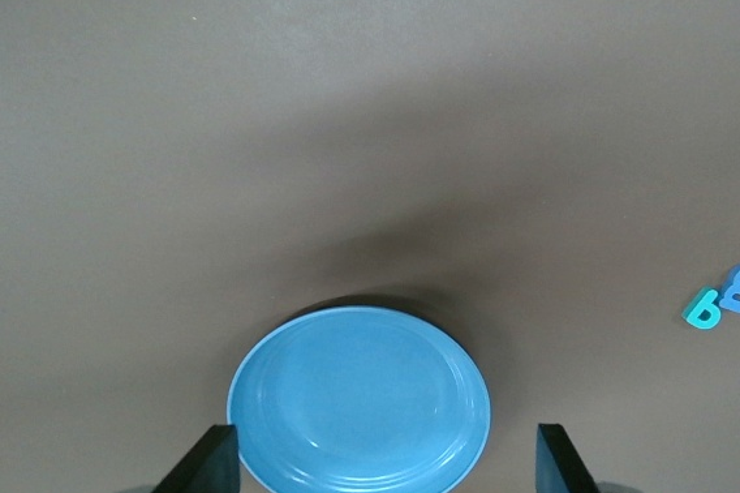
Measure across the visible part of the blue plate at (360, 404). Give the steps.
True size ≈ 19.4 cm
Edges: (228, 412), (489, 412)
Size in pixels = 489 − 228 = 261 px
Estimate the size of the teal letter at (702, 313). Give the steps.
True size ≈ 2.6 cm
Edges: (693, 325), (716, 298)
Size in pixels = √((716 − 693)² + (325 − 298)²) = 35 px
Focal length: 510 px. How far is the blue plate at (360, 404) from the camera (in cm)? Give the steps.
Distance = focal length × true size ÷ size in pixels = 510 × 19.4 ÷ 261 = 37.9 cm
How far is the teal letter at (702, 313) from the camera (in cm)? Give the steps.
Distance = focal length × true size ÷ size in pixels = 510 × 2.6 ÷ 35 = 37.9 cm
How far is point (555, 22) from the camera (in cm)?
31.2
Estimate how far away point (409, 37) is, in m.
0.311
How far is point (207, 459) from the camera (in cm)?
12.9
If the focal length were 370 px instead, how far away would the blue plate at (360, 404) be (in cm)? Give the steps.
Distance = focal length × true size ÷ size in pixels = 370 × 19.4 ÷ 261 = 27.5 cm
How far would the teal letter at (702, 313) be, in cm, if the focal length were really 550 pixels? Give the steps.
Distance = focal length × true size ÷ size in pixels = 550 × 2.6 ÷ 35 = 40.9 cm
